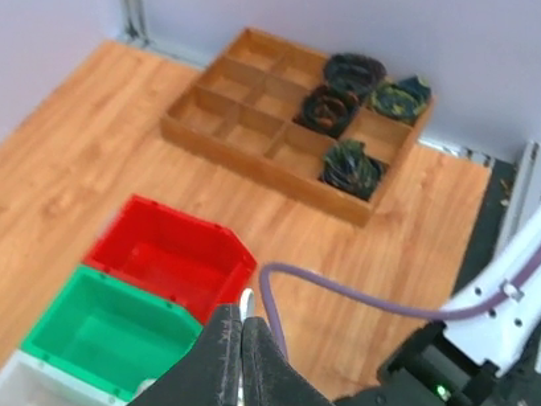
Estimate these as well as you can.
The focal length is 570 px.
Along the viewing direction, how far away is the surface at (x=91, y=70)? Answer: ~99.6 centimeters
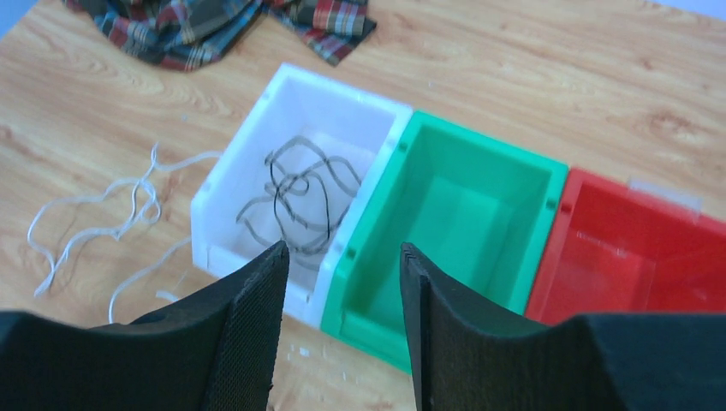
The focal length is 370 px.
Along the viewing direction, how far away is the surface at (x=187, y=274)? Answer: ~33.5 centimeters
